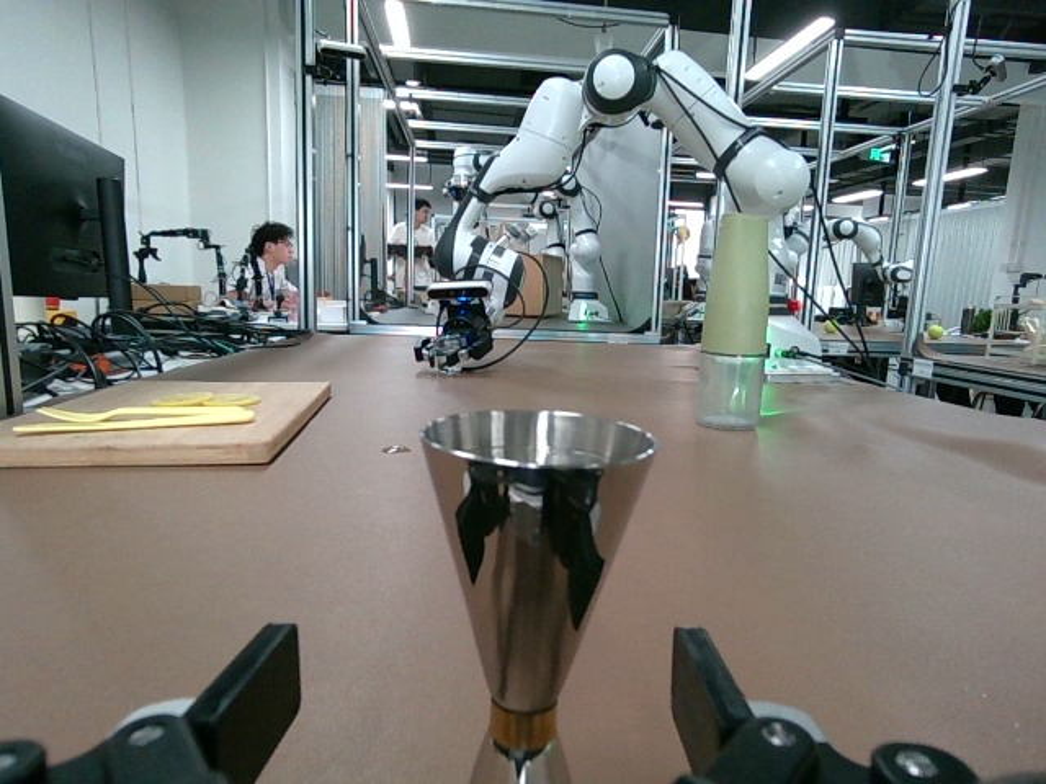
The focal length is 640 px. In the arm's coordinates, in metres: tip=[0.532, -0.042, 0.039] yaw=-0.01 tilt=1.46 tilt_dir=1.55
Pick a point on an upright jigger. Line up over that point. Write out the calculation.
Upright jigger: at (536, 572)
Where the gripper would land: (488, 638)
Offset right in the image ≈ 0.011 m
Offset up in the image ≈ -0.039 m, after correcting for the viewing angle (in raw pixels, the point is above the landing spot)
Image right, in the arm's axes = (cos(yaw), sin(yaw)) = (cos(-0.01), sin(-0.01)) = (1.000, -0.010)
Image up, in the arm's axes = (-sin(yaw), cos(yaw)) = (0.010, 1.000)
Move = offset right * image right + offset up * image up = 0.011 * (1.000, -0.010) + (-0.039) * (0.010, 1.000) = (0.011, -0.039) m
Target = tip + move = (0.532, -0.042) + (0.011, -0.039) = (0.543, -0.081) m
Length of the move = sqrt(0.011^2 + (-0.039)^2) = 0.041 m
Lined up before the move (within 0.02 m)? 0.041 >= 0.02, so no
